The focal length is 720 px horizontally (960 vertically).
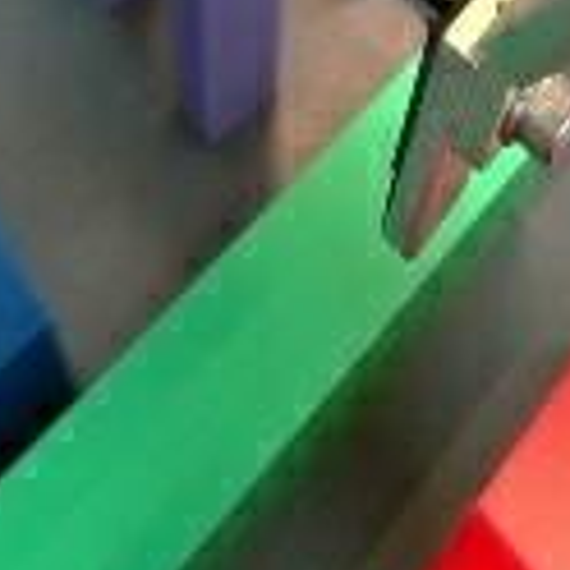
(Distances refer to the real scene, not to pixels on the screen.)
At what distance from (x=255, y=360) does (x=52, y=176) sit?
0.326ft

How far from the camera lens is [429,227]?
0.470 ft

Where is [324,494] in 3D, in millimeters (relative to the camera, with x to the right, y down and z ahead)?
(10, 41, 196)

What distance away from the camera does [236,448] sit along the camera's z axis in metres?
0.162

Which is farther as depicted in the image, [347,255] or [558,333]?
[558,333]

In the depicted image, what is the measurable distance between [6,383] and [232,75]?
9.7cm

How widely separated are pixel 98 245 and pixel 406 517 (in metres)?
0.107

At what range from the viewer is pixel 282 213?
0.185 m

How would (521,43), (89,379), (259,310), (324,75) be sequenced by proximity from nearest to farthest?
(521,43) → (259,310) → (89,379) → (324,75)

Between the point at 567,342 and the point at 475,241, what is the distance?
0.038 meters

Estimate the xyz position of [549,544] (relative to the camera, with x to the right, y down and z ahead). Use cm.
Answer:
(3.2, 2.3, 9.4)

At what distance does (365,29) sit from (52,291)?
0.130 meters

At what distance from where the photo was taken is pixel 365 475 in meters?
0.199

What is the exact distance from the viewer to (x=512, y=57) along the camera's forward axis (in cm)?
10.9

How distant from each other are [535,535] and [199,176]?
157 mm

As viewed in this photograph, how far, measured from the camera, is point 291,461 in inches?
6.90

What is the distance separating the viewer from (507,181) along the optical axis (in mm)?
194

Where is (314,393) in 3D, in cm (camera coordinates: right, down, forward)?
(0.6, 1.8, 16.8)

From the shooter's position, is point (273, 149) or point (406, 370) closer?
point (406, 370)

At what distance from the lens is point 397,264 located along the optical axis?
0.181 meters

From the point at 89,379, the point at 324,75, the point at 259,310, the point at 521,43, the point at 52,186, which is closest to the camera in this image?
the point at 521,43

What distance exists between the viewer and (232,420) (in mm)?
164

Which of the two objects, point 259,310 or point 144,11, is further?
point 144,11
